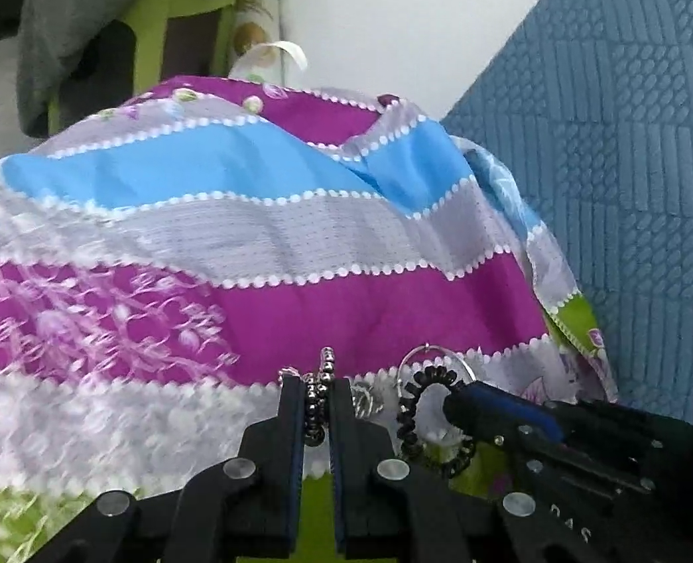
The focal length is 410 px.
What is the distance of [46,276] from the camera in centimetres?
16.0

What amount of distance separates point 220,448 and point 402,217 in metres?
0.201

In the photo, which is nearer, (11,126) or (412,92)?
(412,92)

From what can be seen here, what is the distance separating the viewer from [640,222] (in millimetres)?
233

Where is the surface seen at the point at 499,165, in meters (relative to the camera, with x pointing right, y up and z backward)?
(0.113, 0.084, -0.277)

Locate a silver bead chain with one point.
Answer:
[319, 402]

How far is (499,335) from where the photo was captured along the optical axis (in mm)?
264

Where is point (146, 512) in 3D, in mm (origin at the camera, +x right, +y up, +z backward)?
(-37, -45, -62)

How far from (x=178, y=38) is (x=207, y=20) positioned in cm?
8.3

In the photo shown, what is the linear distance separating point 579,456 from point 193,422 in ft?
0.549

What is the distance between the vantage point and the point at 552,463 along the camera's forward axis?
137 millimetres

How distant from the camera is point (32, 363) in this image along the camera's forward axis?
0.457 ft

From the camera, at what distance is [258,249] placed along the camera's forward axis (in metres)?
0.233

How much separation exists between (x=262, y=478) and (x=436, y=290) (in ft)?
0.695

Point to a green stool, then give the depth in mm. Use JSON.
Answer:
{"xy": [149, 41], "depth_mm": 439}

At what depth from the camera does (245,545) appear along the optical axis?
62mm

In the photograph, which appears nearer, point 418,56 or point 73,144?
point 73,144

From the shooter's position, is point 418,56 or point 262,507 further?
point 418,56

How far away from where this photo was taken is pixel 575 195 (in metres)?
0.274
